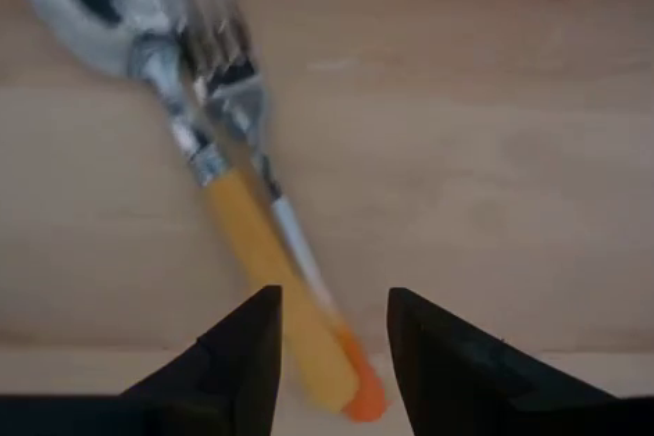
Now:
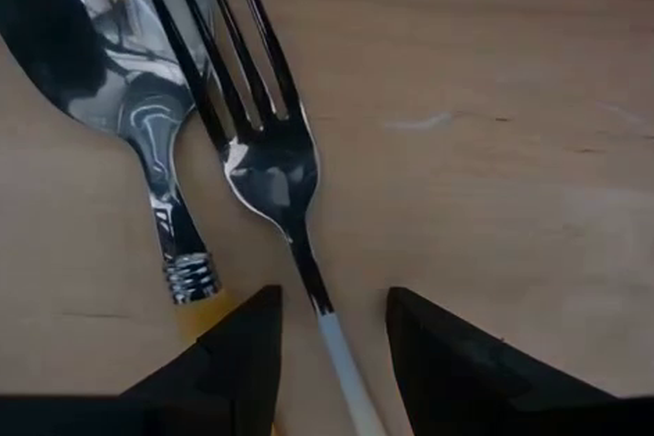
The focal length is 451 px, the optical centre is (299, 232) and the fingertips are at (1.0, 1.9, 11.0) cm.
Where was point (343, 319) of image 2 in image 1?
[294, 207]
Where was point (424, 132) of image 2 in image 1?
[341, 71]
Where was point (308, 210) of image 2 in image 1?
[262, 127]
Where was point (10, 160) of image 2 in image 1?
[49, 100]
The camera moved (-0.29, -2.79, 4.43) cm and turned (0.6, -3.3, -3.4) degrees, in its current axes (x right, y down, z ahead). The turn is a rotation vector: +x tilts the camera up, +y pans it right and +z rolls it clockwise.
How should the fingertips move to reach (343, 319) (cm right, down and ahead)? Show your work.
Same point in image 1: (294, 207)
Lens distortion: small
With the camera's turn undone = (294, 207) rotated by (-0.6, 3.3, 3.4) degrees = (321, 212)
Shift in y = 212 - 319 = -107 px
Pixels from centre = 212 - 232 = -20 px
Depth = (focal length * move down - pixels from centre * move ahead) / shift = (451 * (-2.79) - (-20) * 4.43) / (-107) = (-1258.29 - (-88.6)) / (-107) = -1169.69 / (-107) = 10.9 cm
Right of the camera = (x - centre x) * depth / focal length = (343 - 299) * 10.9 / 451 = 1.1 cm
Down from the camera = (y - centre y) * depth / focal length = (319 - 232) * 10.9 / 451 = 2.1 cm
From the fingertips = (right, down, depth) - fingertips = (1.1, 2.1, 10.9) - (1.0, 1.9, 11.0) = (0.1, 0.2, -0.1) cm
Between the fingers? yes
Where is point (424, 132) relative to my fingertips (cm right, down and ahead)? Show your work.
Same point in image 1: (341, 71)
Lens distortion: small
With the camera's turn undone = (341, 71) rotated by (-0.6, 3.3, 3.4) degrees = (377, 79)
Shift in y = 79 - 132 = -53 px
Pixels from centre = 79 - 232 = -153 px
Depth = (focal length * move down - pixels from centre * move ahead) / shift = (451 * (-2.79) - (-153) * 4.43) / (-53) = (-1258.29 - (-677.79)) / (-53) = -580.5 / (-53) = 11.0 cm
Right of the camera = (x - centre x) * depth / focal length = (424 - 299) * 11.0 / 451 = 3.0 cm
Down from the camera = (y - centre y) * depth / focal length = (132 - 232) * 11.0 / 451 = -2.4 cm
From the fingertips = (right, down, depth) - fingertips = (3.0, -2.4, 11.0) - (1.0, 1.9, 11.0) = (2.0, -4.3, 0.0) cm
Between the fingers? no
